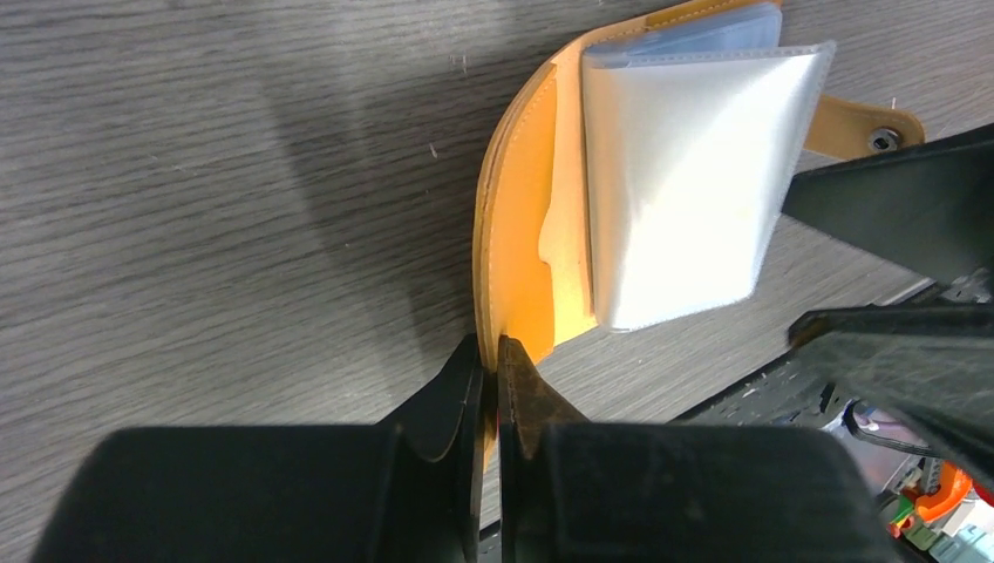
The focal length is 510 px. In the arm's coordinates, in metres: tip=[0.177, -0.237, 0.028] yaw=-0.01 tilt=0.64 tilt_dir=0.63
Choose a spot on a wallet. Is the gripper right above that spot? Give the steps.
Wallet: pixel (532, 284)
Spot straight below the gripper: (459, 318)
Offset right in the picture ≈ 0.018 m
Offset up in the picture ≈ 0.014 m
Picture right, in the arm's axes = (cos(yaw), sin(yaw)) = (cos(-0.01), sin(-0.01)) = (1.000, -0.010)
Picture up, in the arm's axes = (-sin(yaw), cos(yaw)) = (0.010, 1.000)
Move = offset right * picture right + offset up * picture up = 0.018 * (1.000, -0.010) + 0.014 * (0.010, 1.000) = (0.018, 0.014) m
New position = tip + move = (0.177, -0.237) + (0.018, 0.014) = (0.195, -0.223) m
Distance to move = sqrt(0.018^2 + 0.014^2) = 0.023 m
Lined up (within 0.02 m)? 0.023 >= 0.02, so no
